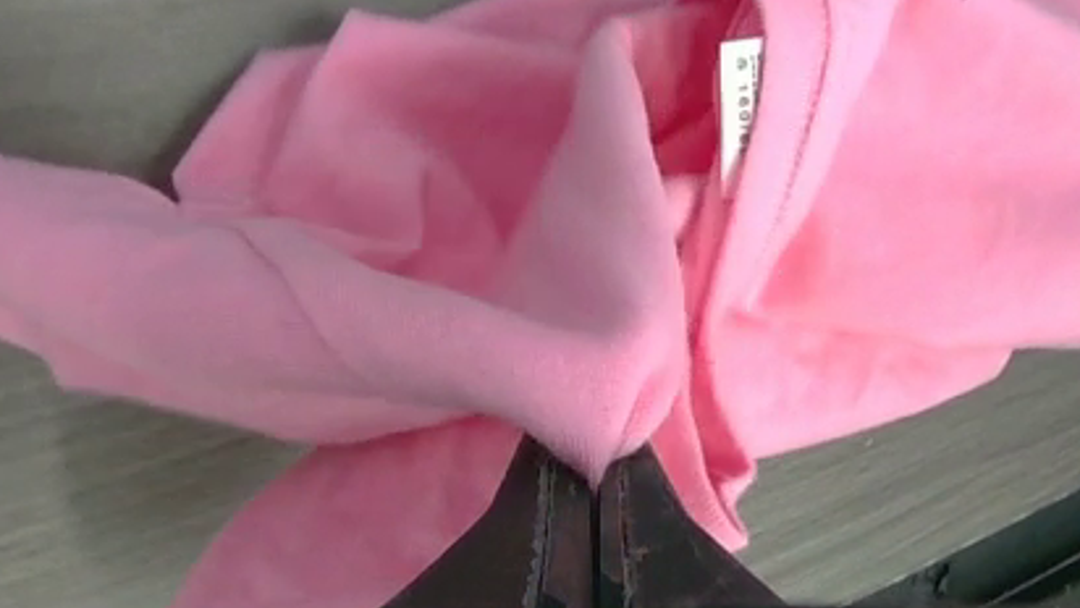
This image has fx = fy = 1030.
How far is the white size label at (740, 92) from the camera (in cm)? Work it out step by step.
Actual size ≈ 2.4 cm
Edge pixels: (740, 40), (740, 158)
Apparent size = 158 - 40 = 118 px
Distance from the camera = focal length * actual size / apparent size = 1030 * 2.4 / 118 = 20.9 cm
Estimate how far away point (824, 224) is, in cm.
25.9
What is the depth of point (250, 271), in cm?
17.3
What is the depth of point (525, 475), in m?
0.12
